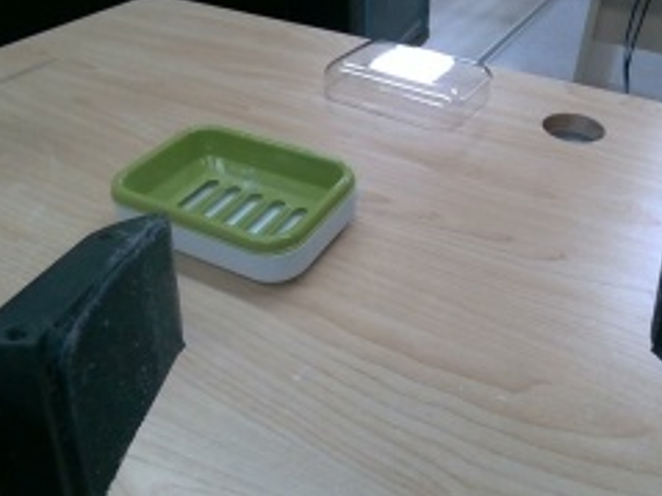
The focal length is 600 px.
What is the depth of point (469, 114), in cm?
49.0
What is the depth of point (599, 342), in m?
0.30
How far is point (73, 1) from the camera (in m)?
1.14
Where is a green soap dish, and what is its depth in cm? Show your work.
Location: (256, 198)
Edges: (131, 164), (336, 233)
Size in the image = √((336 − 131)² + (233 − 164)²) = 216 px
Actual size ≈ 13.1 cm
Depth = focal length × actual size ÷ size in the image = 600 × 13.1 ÷ 216 = 36.4 cm
